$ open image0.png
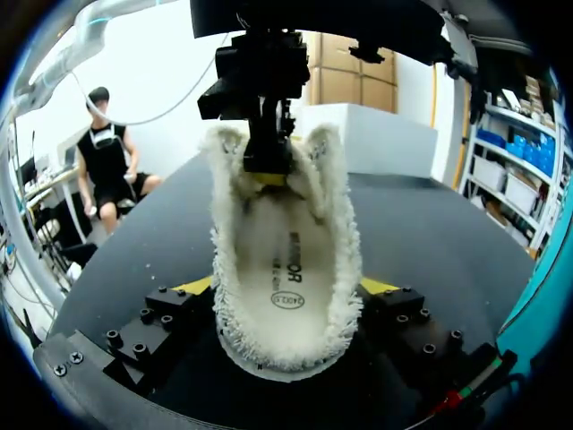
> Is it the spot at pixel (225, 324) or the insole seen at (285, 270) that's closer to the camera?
The spot at pixel (225, 324)
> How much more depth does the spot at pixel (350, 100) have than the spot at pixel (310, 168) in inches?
43.8in
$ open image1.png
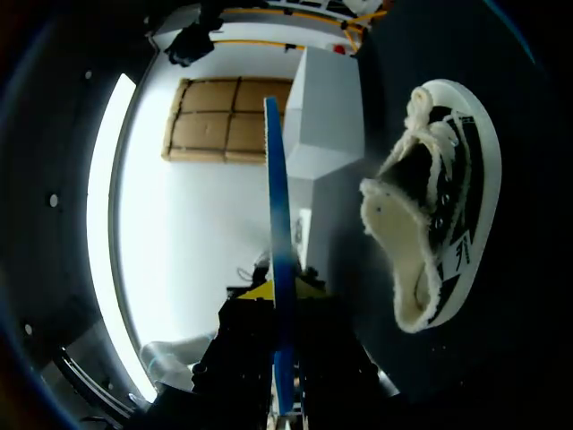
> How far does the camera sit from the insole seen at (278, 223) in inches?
3.2in
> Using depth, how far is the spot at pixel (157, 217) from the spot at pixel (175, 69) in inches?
63.3in
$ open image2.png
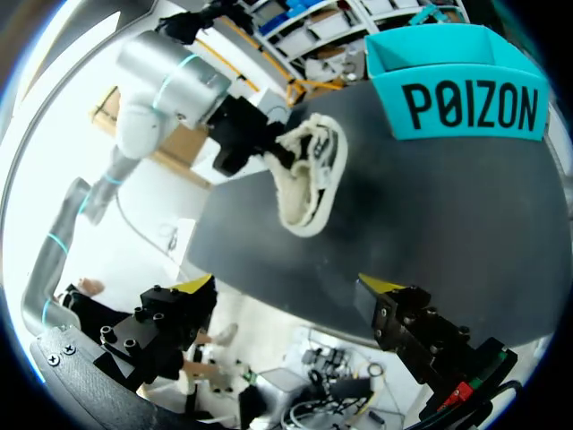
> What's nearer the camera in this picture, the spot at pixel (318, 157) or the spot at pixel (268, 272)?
The spot at pixel (318, 157)
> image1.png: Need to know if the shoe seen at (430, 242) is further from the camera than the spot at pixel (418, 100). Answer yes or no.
No
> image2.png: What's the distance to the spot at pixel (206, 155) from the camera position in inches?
31.3in
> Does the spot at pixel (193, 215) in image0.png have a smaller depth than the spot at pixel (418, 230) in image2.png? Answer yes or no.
Yes
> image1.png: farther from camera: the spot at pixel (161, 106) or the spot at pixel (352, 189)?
The spot at pixel (161, 106)
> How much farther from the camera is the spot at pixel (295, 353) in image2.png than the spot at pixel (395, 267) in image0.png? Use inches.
28.8in
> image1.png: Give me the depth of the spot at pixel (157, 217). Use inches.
56.1in
